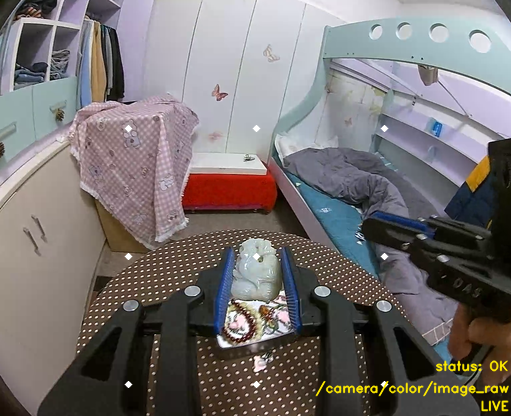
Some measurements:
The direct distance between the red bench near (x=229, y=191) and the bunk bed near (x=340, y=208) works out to 75.7 centimetres.
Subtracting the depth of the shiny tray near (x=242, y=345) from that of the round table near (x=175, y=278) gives 12.3 centimetres.
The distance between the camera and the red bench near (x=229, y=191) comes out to 144.8 centimetres.
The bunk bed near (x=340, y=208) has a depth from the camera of 111.9 centimetres.
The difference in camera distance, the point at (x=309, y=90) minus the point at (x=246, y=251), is 134.1 centimetres.
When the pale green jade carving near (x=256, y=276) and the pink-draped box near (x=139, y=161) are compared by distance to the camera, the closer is the pale green jade carving.
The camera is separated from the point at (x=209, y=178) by 134.8 centimetres.
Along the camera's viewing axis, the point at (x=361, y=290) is 33.5 centimetres out.
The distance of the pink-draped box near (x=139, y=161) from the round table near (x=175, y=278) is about 70.0 centimetres.
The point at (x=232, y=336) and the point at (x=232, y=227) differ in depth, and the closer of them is the point at (x=232, y=336).
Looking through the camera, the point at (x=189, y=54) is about 110.9 centimetres away.
